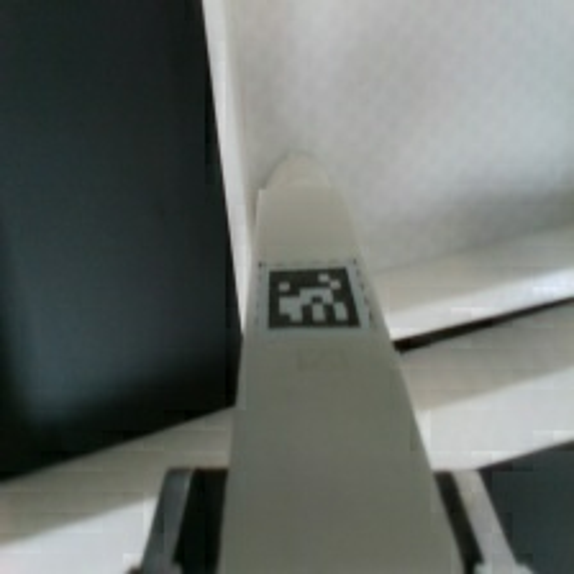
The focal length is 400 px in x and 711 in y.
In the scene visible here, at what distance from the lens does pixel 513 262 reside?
0.168m

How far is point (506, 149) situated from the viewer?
17.3 centimetres

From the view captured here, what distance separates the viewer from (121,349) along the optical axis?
7.45 inches

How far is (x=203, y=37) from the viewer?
0.162m

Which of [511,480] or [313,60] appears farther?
[511,480]

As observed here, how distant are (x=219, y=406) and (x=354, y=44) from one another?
0.112 m

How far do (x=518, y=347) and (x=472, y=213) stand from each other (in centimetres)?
3.7

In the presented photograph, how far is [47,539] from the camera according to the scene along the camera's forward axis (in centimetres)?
17.2

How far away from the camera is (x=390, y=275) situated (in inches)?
7.05

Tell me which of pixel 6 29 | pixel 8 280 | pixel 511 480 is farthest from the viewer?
pixel 511 480

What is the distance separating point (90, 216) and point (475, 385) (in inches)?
6.59

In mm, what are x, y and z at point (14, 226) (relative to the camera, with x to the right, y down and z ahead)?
(-120, -14, 176)

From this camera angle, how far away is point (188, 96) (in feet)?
0.545

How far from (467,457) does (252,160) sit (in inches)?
4.46

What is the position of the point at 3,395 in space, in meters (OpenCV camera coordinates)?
(-0.137, 0.030, 0.193)

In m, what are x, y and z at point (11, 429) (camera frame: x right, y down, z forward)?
(-0.136, 0.040, 0.196)

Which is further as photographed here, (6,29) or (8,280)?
(8,280)

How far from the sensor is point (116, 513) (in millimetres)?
168

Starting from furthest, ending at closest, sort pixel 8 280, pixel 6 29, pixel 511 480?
pixel 511 480, pixel 8 280, pixel 6 29

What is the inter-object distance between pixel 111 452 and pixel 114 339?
3.0cm

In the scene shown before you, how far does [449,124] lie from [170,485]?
139 millimetres

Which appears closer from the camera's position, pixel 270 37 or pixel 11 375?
pixel 270 37

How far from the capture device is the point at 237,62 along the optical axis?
0.523 feet
